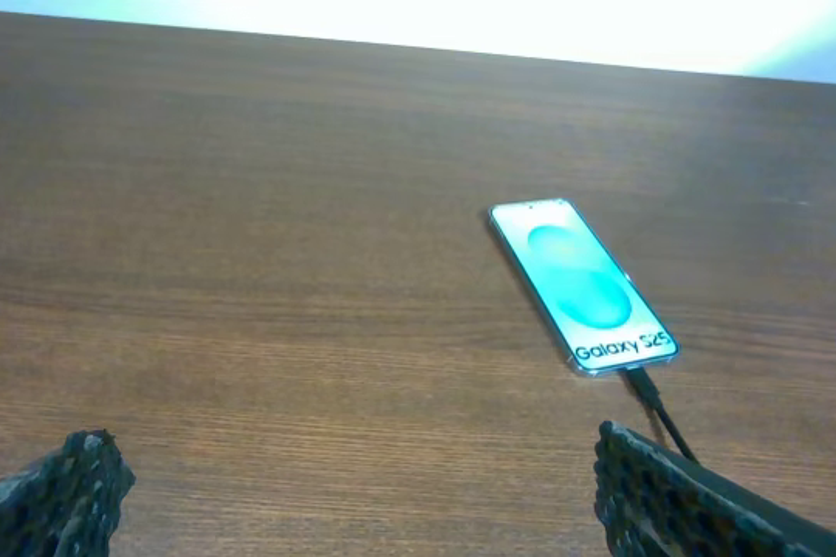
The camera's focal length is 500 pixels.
Can you see if the phone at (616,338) is left of the fingertips?
Options: Yes | No
Answer: No
Quick check: fingertips to the phone, along the approach axis, how far?
Options: 19.0 cm | 9.2 cm
Answer: 19.0 cm
